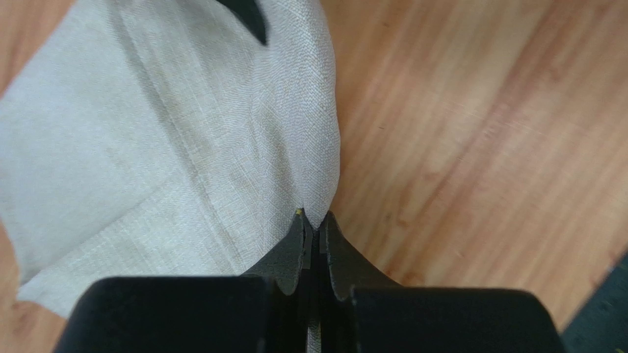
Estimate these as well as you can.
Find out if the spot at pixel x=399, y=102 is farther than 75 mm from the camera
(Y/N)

Y

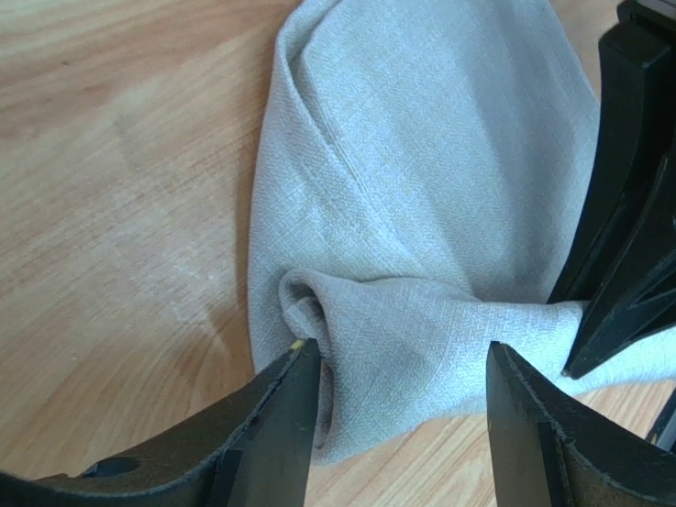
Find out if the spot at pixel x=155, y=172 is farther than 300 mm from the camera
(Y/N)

N

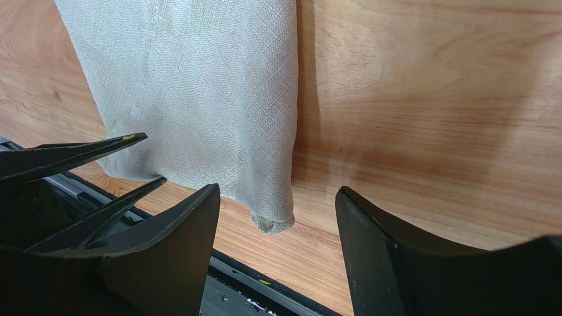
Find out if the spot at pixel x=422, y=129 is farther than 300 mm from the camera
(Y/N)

N

